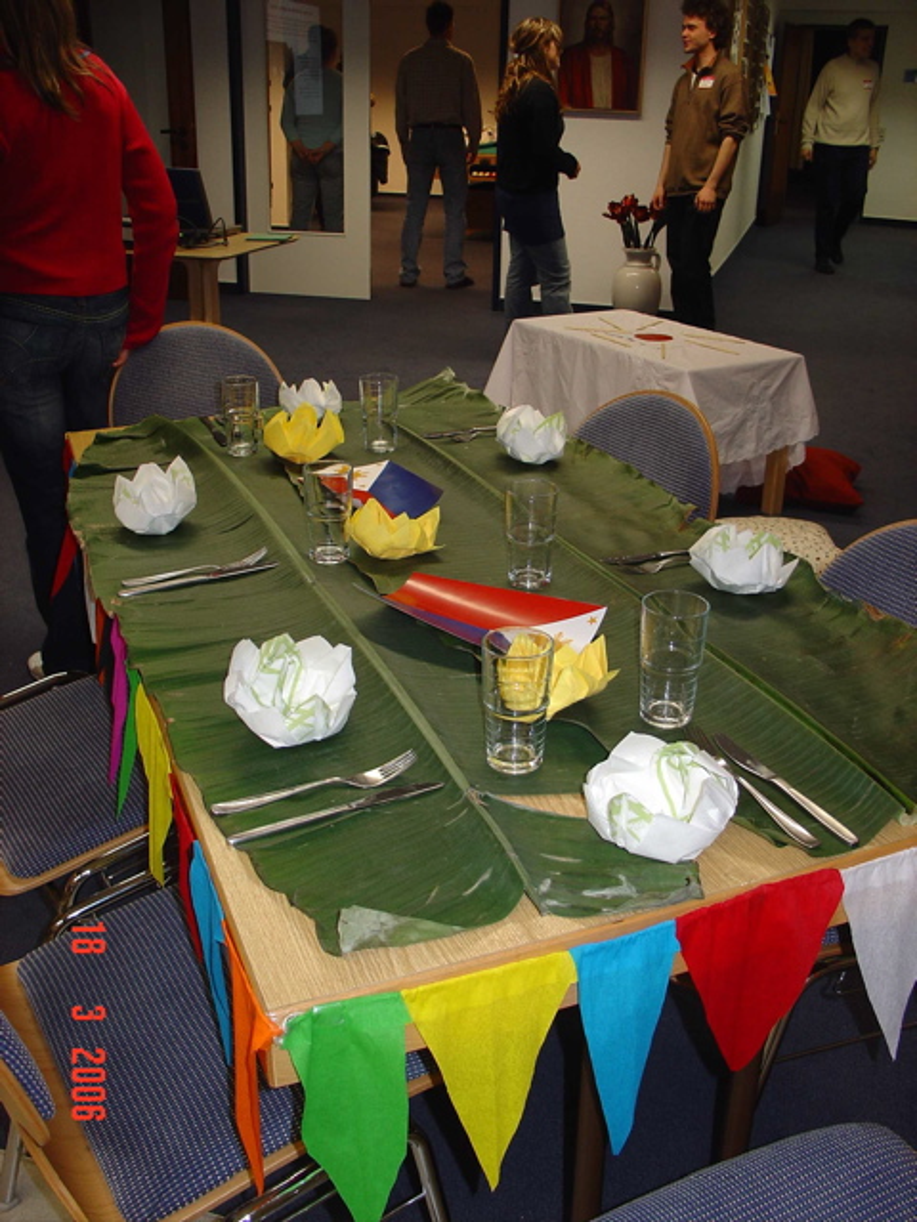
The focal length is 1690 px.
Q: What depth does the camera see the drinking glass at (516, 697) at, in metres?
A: approx. 1.72 m
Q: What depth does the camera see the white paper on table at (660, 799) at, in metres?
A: approx. 1.60 m
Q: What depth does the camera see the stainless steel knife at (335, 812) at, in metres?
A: approx. 1.68 m
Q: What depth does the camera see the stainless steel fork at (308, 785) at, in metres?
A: approx. 1.71 m
